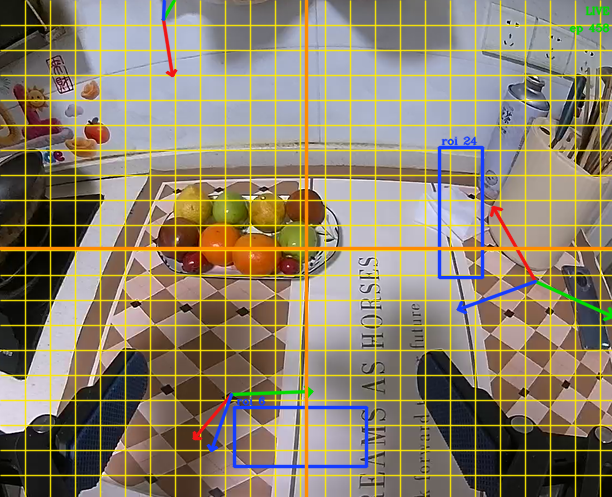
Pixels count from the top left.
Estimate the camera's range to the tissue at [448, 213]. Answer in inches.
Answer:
20.5
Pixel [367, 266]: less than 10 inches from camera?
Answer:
no
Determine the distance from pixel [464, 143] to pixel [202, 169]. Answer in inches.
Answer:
20.1
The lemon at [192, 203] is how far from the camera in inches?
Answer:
18.9
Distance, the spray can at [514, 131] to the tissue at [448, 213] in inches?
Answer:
7.2
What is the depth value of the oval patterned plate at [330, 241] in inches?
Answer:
19.1
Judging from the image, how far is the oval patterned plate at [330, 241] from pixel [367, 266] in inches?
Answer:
2.5
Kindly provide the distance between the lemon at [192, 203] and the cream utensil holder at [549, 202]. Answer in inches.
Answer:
20.5
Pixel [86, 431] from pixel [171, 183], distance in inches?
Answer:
24.1
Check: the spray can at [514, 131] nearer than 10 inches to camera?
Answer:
no
